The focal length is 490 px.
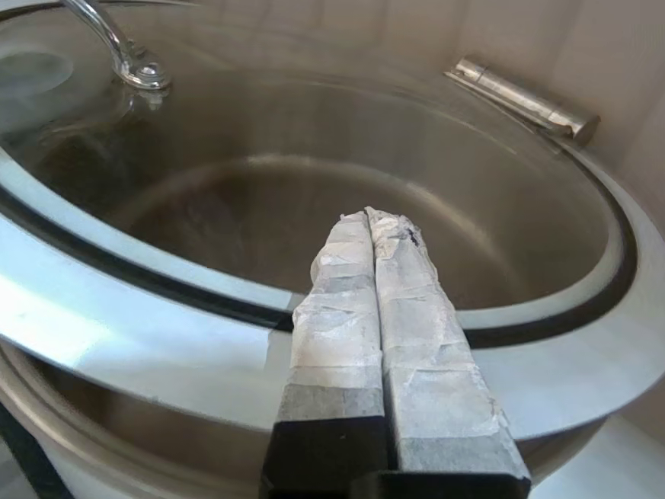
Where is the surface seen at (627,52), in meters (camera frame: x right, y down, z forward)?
(0.188, -0.126, 0.312)

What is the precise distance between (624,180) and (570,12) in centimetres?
12.1

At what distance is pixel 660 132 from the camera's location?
318 millimetres

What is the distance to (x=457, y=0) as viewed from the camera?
0.378 m

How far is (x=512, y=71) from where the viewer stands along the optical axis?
372mm

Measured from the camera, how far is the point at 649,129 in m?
0.321

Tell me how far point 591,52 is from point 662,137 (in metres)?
0.073

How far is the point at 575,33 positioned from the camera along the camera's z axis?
0.330m

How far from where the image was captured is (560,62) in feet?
1.132

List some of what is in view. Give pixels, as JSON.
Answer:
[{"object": "lid", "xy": [32, 279]}, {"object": "pot", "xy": [71, 439]}]

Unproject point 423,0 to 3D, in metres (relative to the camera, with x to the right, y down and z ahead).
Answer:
(0.074, -0.202, 0.398)

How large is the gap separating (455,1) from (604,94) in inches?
5.27

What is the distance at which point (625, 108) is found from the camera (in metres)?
0.328

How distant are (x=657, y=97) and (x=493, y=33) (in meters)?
0.123

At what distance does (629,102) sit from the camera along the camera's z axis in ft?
1.063
